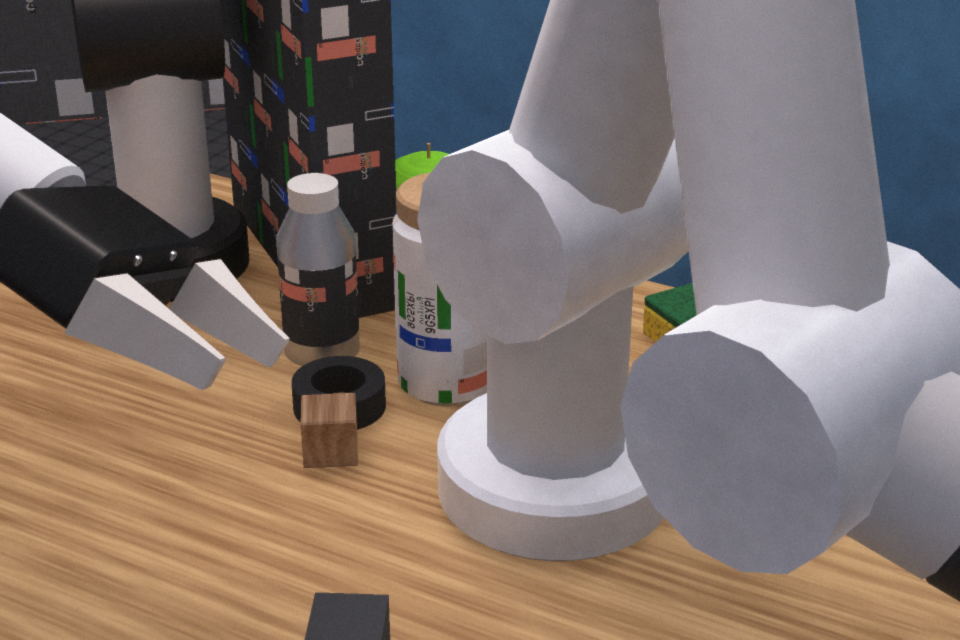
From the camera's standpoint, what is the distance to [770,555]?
557mm

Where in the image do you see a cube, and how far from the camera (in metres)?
(329,430), 0.847 metres

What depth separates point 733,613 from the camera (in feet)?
2.466

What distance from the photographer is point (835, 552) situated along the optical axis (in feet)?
2.602

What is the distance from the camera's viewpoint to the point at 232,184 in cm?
114.1

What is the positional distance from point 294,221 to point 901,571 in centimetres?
39.6

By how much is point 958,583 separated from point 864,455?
68 mm

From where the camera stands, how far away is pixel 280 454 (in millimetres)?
871

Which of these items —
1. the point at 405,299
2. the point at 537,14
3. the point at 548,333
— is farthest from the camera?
the point at 537,14

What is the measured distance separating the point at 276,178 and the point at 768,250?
52.8cm

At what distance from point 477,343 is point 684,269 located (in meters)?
0.564

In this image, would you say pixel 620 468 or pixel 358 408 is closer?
pixel 620 468

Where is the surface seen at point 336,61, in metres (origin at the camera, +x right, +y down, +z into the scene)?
(-0.085, -0.153, 0.917)

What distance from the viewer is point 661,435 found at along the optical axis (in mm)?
574

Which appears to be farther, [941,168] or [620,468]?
[941,168]

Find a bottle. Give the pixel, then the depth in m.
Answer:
[317,272], 0.920 m

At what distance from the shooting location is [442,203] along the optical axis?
73.5 centimetres

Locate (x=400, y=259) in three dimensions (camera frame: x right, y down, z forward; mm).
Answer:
(-45, -34, 875)

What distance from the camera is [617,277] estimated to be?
0.729 metres
